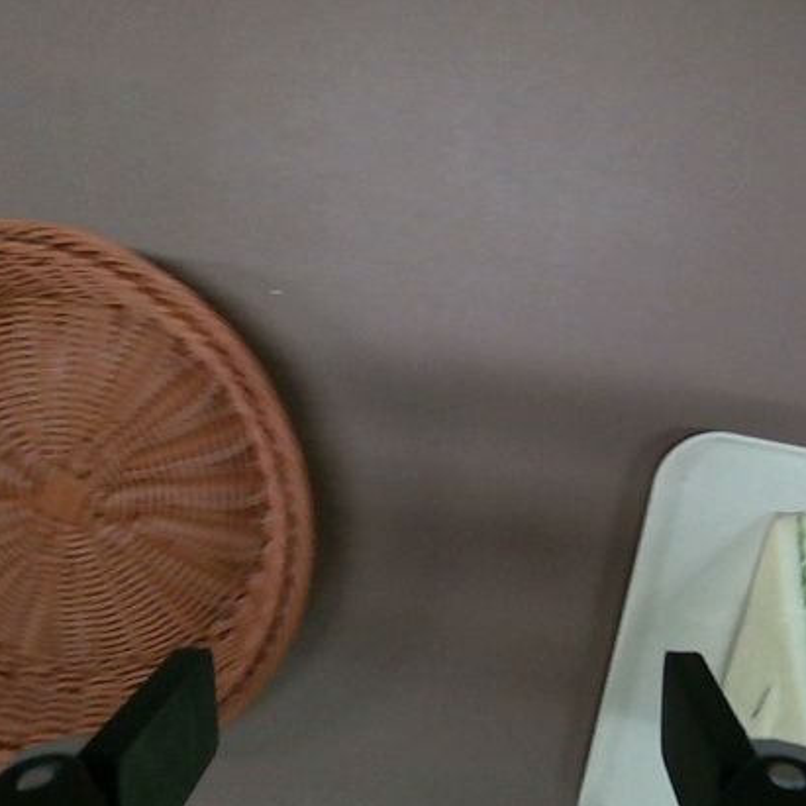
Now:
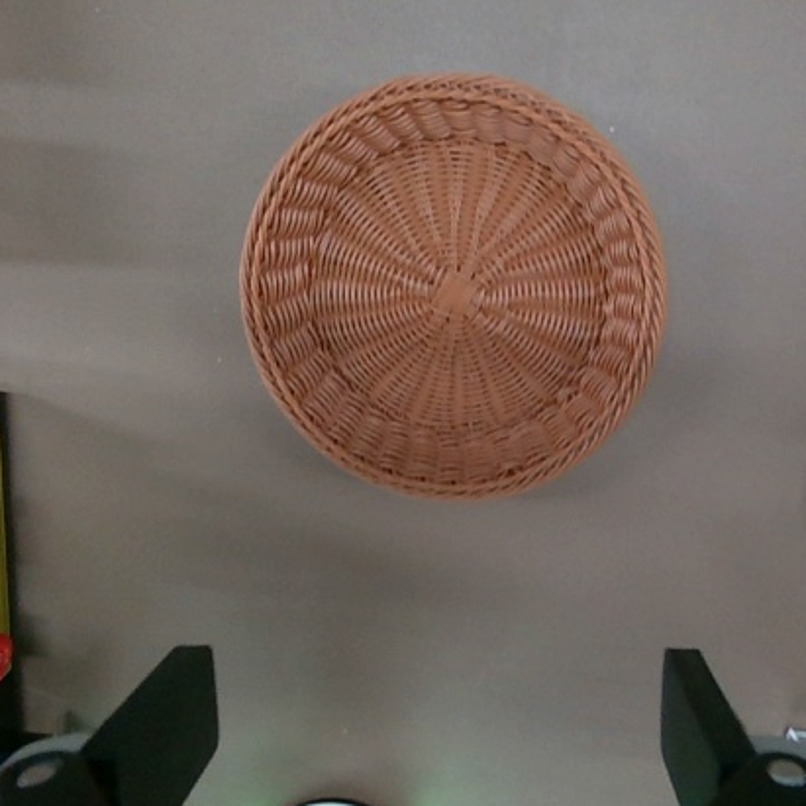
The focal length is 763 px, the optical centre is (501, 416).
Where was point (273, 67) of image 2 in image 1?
out of view
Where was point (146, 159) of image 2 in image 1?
out of view
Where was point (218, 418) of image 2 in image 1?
out of view
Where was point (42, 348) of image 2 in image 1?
out of view
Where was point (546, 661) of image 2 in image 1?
out of view
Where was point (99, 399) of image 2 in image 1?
out of view
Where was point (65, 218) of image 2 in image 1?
out of view
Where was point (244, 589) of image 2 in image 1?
out of view
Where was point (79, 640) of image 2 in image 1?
out of view
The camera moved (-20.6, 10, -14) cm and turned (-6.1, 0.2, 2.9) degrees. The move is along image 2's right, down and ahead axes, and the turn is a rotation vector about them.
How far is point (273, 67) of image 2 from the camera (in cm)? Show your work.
In image 1: out of view, so can't triangulate
Depth by eye ≈ 53.2 cm
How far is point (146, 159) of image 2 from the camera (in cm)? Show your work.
In image 1: out of view, so can't triangulate
Depth by eye ≈ 55.2 cm
